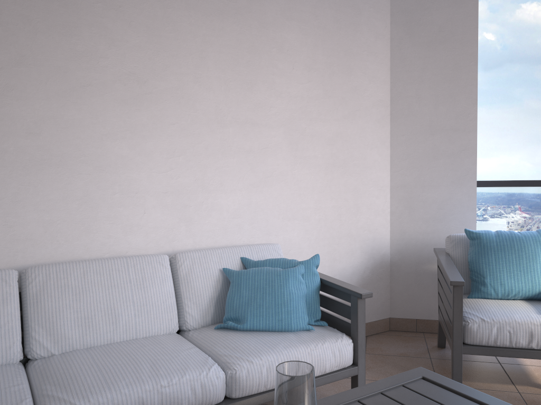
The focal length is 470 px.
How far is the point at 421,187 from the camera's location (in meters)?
3.36

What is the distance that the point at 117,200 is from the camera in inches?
94.1

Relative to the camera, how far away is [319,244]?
3.09 metres

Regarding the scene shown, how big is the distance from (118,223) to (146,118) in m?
0.57

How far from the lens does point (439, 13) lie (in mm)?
3278

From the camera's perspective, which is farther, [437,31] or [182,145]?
[437,31]

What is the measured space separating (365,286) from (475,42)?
1858 mm

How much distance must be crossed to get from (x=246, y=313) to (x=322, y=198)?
44.6 inches

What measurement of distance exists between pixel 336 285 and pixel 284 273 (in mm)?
263

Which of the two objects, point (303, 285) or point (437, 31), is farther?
point (437, 31)

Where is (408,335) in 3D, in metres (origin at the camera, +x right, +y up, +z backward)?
(0.99, -0.95, -3.37)

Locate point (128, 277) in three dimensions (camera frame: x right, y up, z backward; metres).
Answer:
(-0.67, -0.35, -2.20)

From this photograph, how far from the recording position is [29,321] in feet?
6.43

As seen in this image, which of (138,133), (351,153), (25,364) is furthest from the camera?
(351,153)

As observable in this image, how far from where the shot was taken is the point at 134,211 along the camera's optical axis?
8.00 feet

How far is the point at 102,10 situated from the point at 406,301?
2.72m

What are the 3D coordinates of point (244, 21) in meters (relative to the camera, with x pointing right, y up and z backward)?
(-0.15, 1.06, -2.74)

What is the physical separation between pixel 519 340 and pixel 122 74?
2.43m

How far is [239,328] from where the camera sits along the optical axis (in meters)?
2.19

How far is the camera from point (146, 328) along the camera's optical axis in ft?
7.11

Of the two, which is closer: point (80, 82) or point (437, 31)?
point (80, 82)

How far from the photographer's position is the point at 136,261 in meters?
2.25

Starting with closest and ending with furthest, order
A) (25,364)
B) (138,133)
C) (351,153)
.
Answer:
(25,364)
(138,133)
(351,153)
